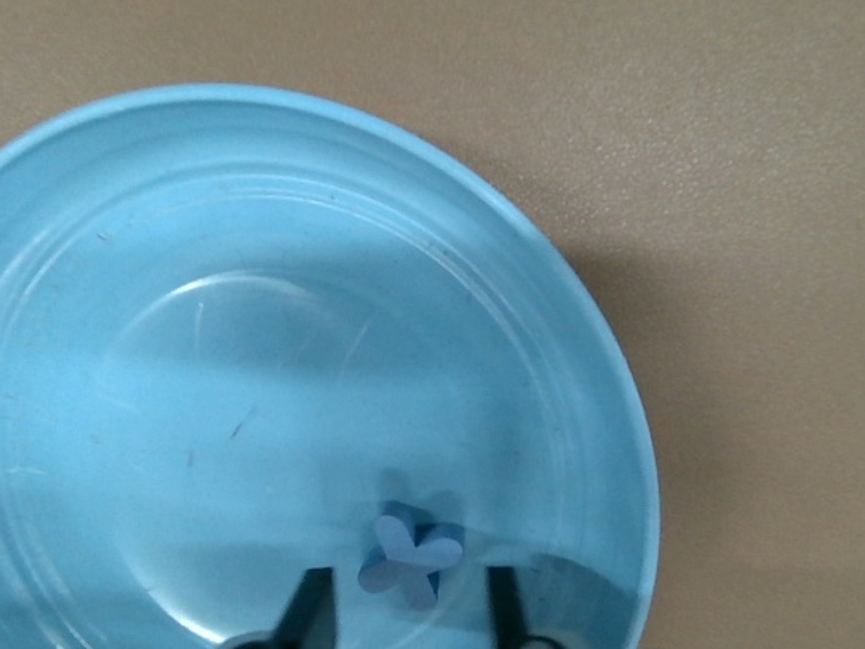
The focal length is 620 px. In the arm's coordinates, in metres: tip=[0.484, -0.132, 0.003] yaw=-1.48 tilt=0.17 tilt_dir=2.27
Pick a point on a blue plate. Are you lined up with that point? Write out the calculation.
Blue plate: at (239, 318)
Where the gripper would land: (409, 601)
Gap right in the picture: about -0.043 m
Gap up in the picture: about 0.074 m
Picture right, in the arm's axes = (cos(yaw), sin(yaw)) = (cos(-1.48), sin(-1.48)) = (0.091, -0.996)
Picture up, in the arm's axes = (-sin(yaw), cos(yaw)) = (0.996, 0.091)
Move = gap right * picture right + gap up * picture up = -0.043 * (0.091, -0.996) + 0.074 * (0.996, 0.091) = (0.070, 0.050) m
Goal = tip + move = (0.484, -0.132) + (0.070, 0.050) = (0.554, -0.082) m
Length of the move = sqrt(0.070^2 + 0.050^2) = 0.086 m
Lined up (within 0.02 m)? 0.086 >= 0.02, so no
